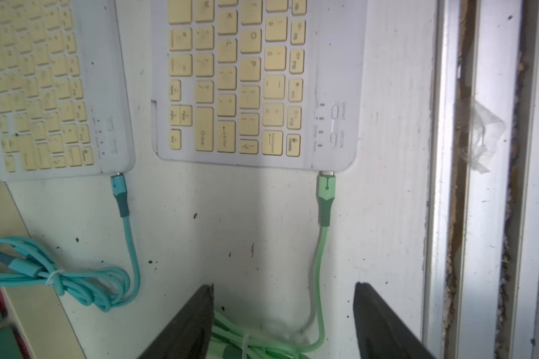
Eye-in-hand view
* **distance from fingertips to the metal rail @ (492, 178):** 135mm
* **distance from fingertips to the green plug @ (326, 192):** 69mm
* **distance from fingertips to the teal plug @ (120, 192):** 164mm
